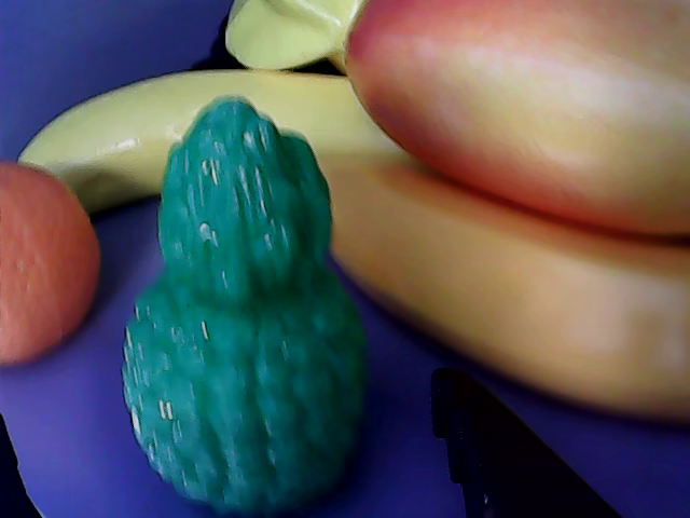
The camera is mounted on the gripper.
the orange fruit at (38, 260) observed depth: 16 cm
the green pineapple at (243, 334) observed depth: 10 cm
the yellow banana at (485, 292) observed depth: 14 cm
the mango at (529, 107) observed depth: 13 cm
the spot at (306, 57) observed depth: 21 cm
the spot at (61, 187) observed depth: 17 cm
